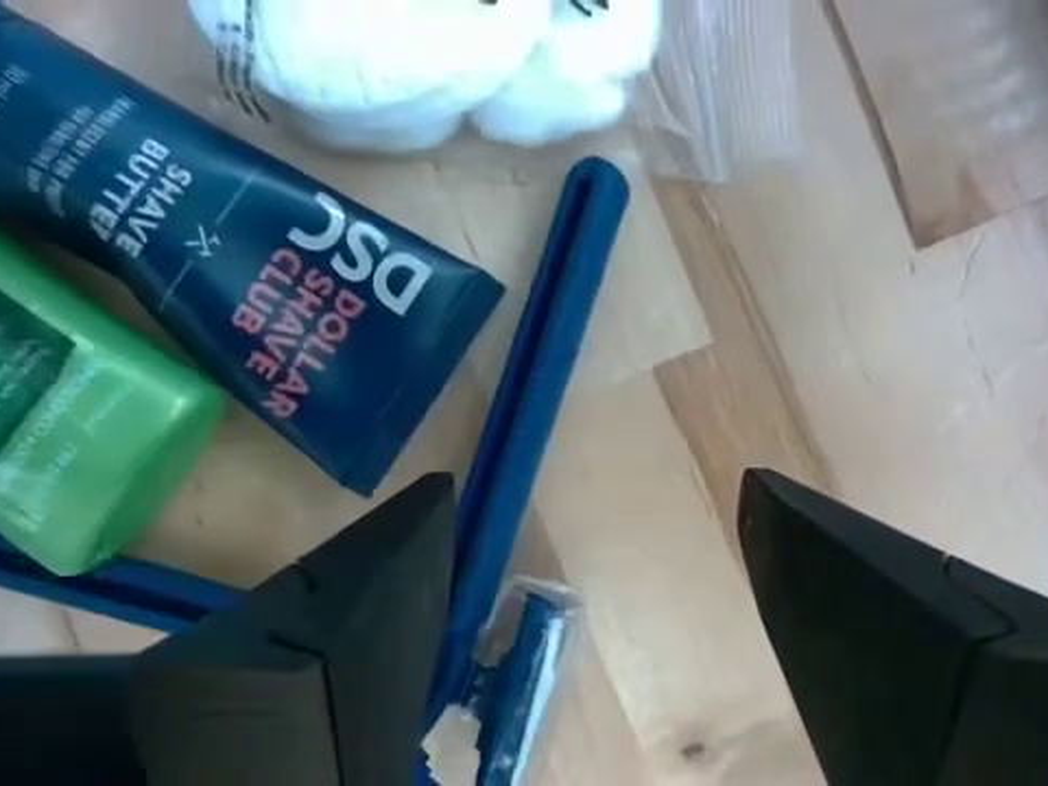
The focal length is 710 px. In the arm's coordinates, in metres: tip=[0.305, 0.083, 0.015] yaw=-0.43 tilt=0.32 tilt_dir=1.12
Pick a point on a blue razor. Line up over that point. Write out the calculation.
Blue razor: pixel (538, 415)
Spot straight below the gripper: (600, 484)
Error right in the image ≈ -0.012 m
Error up in the image ≈ 0.012 m
Image right, in the arm's axes = (cos(yaw), sin(yaw)) = (cos(-0.43), sin(-0.43)) = (0.909, -0.417)
Image up, in the arm's axes = (-sin(yaw), cos(yaw)) = (0.417, 0.909)
Move = error right * image right + error up * image up = -0.012 * (0.909, -0.417) + 0.012 * (0.417, 0.909) = (-0.006, 0.016) m
New position = tip + move = (0.305, 0.083) + (-0.006, 0.016) = (0.299, 0.099) m
Distance to move = sqrt((-0.006)^2 + 0.016^2) = 0.017 m
Lined up already (within 0.02 m)? 0.017 < 0.02, so yes
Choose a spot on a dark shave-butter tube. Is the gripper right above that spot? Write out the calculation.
Dark shave-butter tube: pixel (177, 260)
Spot straight below the gripper: (600, 484)
Error right in the image ≈ -0.066 m
Error up in the image ≈ 0.037 m
Image right, in the arm's axes = (cos(yaw), sin(yaw)) = (cos(-0.43), sin(-0.43)) = (0.909, -0.417)
Image up, in the arm's axes = (-sin(yaw), cos(yaw)) = (0.417, 0.909)
Move = error right * image right + error up * image up = -0.066 * (0.909, -0.417) + 0.037 * (0.417, 0.909) = (-0.045, 0.061) m
New position = tip + move = (0.305, 0.083) + (-0.045, 0.061) = (0.260, 0.144) m
Distance to move = sqrt((-0.045)^2 + 0.061^2) = 0.076 m
Lined up (within 0.02 m)? 0.076 >= 0.02, so no
